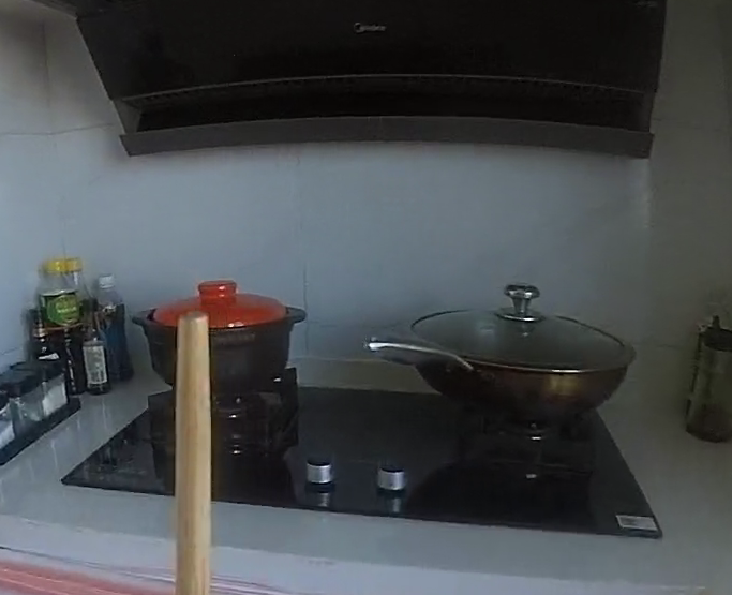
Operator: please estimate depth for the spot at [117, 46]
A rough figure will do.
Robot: 94 centimetres
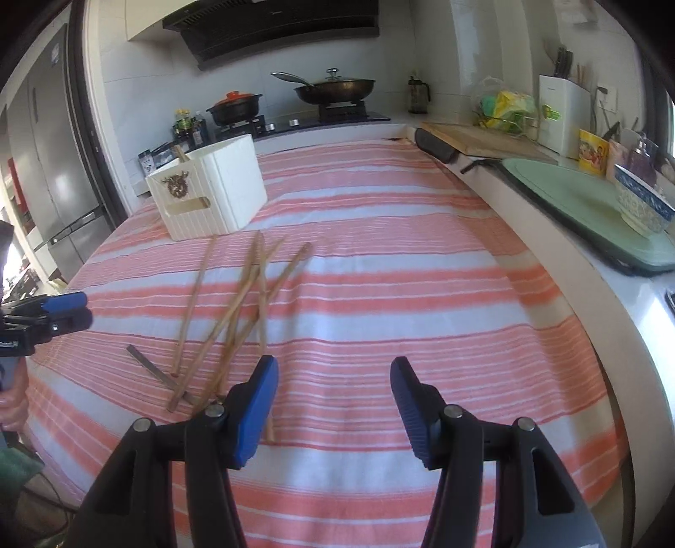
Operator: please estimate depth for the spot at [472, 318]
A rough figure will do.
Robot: 19 centimetres
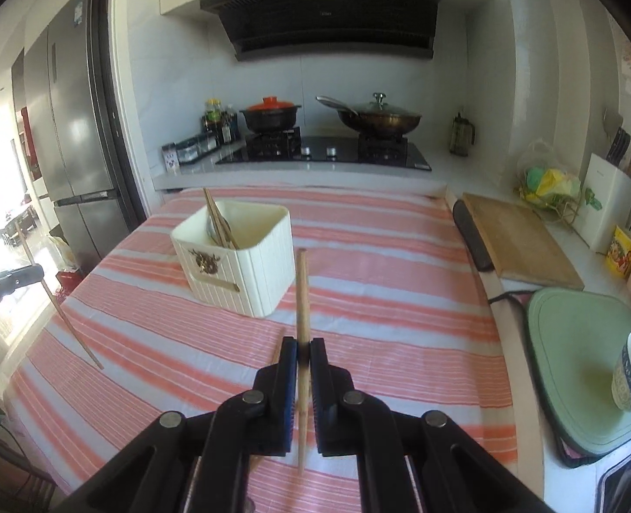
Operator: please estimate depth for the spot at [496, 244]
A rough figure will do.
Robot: 40 centimetres
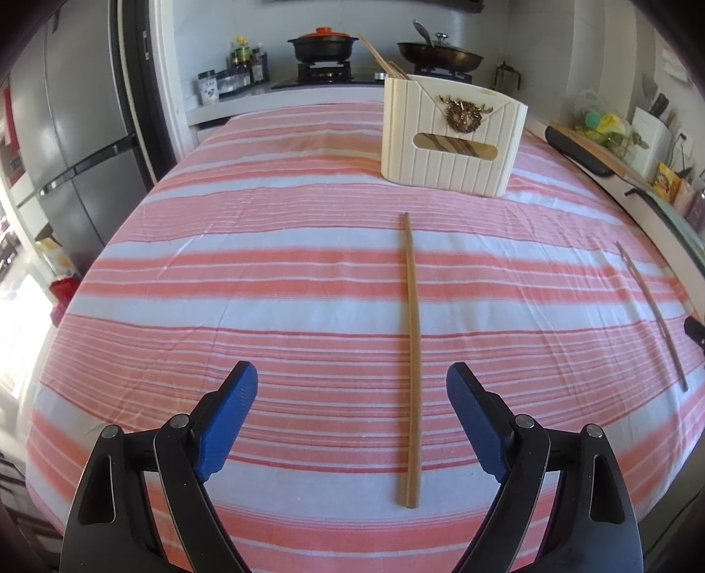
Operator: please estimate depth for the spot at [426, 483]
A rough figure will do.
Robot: 11 centimetres
